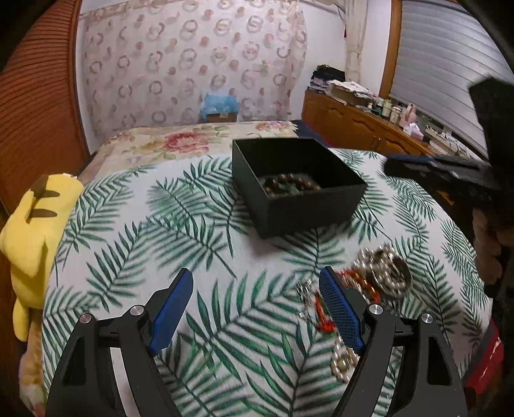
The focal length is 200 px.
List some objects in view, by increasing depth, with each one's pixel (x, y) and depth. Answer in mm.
black open box: [342, 189]; 185 mm
floral bed: [134, 148]; 903 mm
pink bottle: [409, 116]; 1056 mm
small cardboard box: [349, 97]; 1372 mm
wooden cabinet: [340, 125]; 1570 mm
small cardboard box: [228, 117]; 1693 mm
blue plastic bag: [213, 104]; 1700 mm

